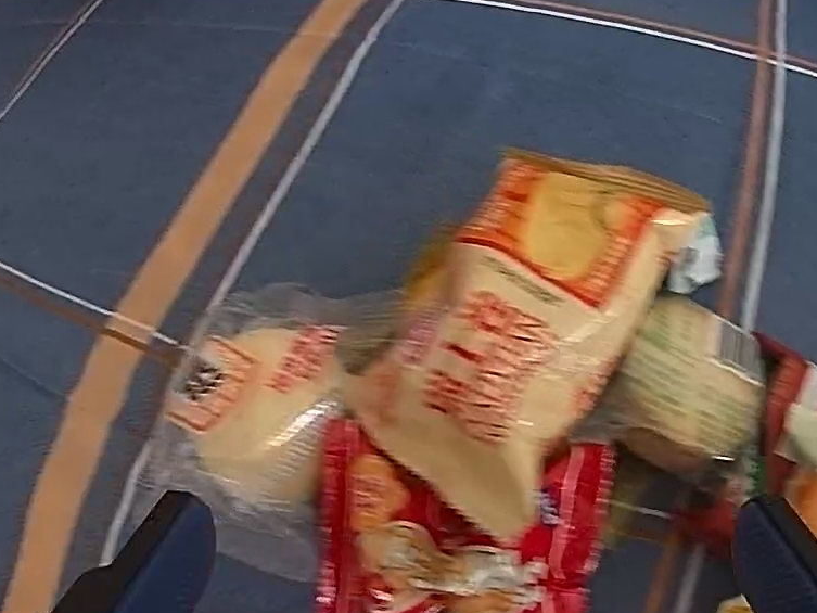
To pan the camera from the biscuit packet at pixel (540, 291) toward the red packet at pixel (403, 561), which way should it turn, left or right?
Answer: left
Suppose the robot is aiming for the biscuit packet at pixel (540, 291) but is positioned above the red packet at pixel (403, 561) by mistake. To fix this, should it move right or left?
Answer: right
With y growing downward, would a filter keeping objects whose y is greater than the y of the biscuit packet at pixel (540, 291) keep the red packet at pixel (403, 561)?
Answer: yes
